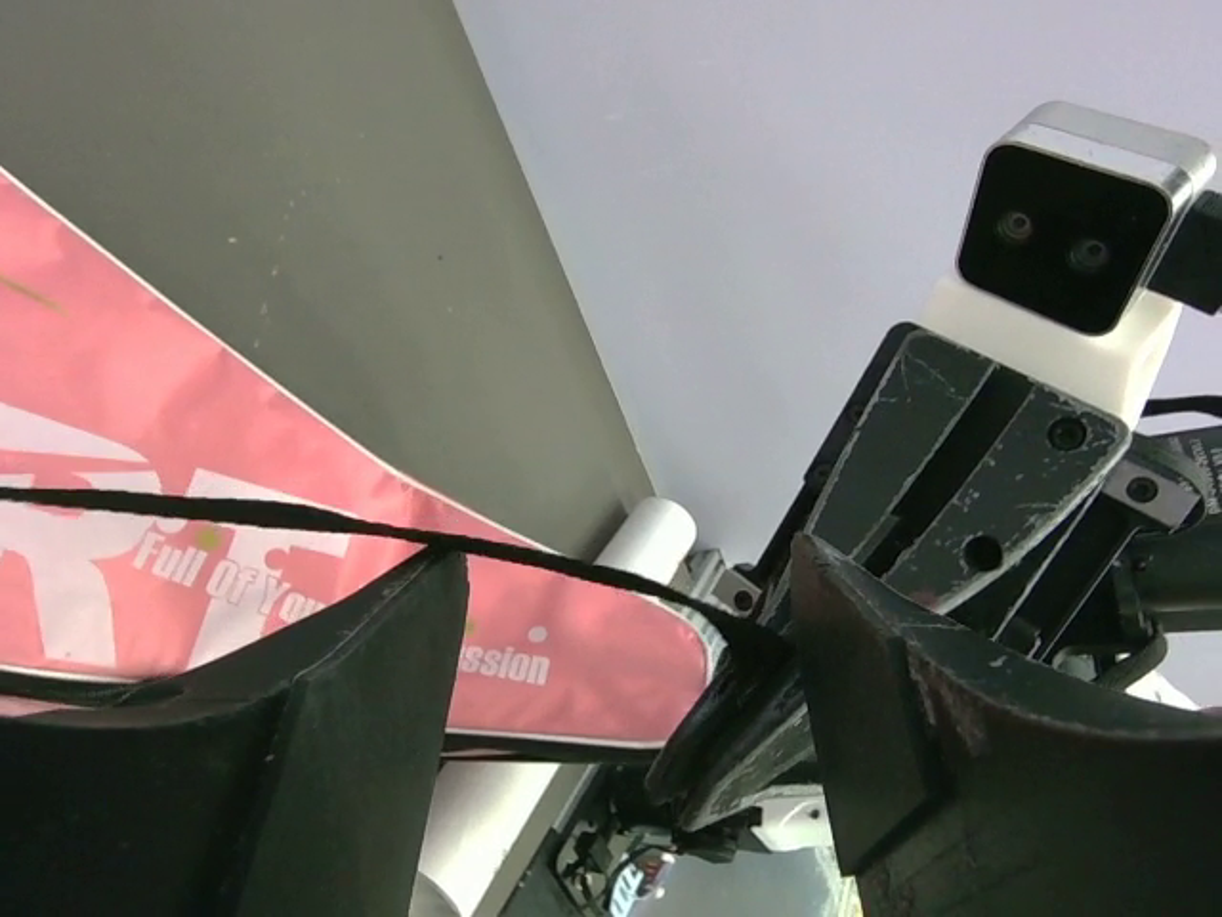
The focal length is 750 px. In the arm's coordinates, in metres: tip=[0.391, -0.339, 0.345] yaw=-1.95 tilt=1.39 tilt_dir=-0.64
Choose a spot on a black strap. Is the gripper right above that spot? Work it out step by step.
Black strap: pixel (753, 644)
Spot straight below the gripper: (28, 661)
Offset right in the picture ≈ 0.022 m
Offset up in the picture ≈ -0.016 m, after correcting for the viewing angle (in raw pixels, the point is above the landing spot)
Picture right, in the arm's axes = (cos(yaw), sin(yaw)) = (cos(-1.95), sin(-1.95)) = (-0.370, -0.929)
Picture up, in the arm's axes = (-sin(yaw), cos(yaw)) = (0.929, -0.370)
Move = offset right × picture right + offset up × picture up = 0.022 × (-0.370, -0.929) + (-0.016) × (0.929, -0.370) = (-0.023, -0.015) m
Target = tip + move = (0.391, -0.339) + (-0.023, -0.015) = (0.368, -0.354) m
Length of the move = √((-0.023)² + (-0.015)²) = 0.027 m
Lined up (within 0.02 m)? 0.027 ≥ 0.02, so no
